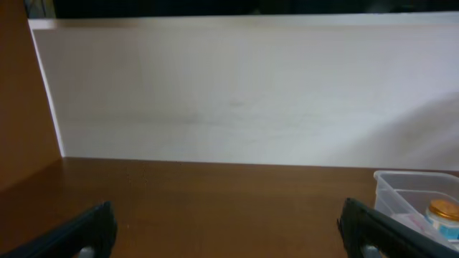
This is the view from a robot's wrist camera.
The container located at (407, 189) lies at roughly 402 mm from the camera.
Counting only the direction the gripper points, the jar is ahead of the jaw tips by 178 mm.
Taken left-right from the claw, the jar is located 308 mm right.
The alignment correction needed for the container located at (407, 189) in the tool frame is 309 mm right and 199 mm down.
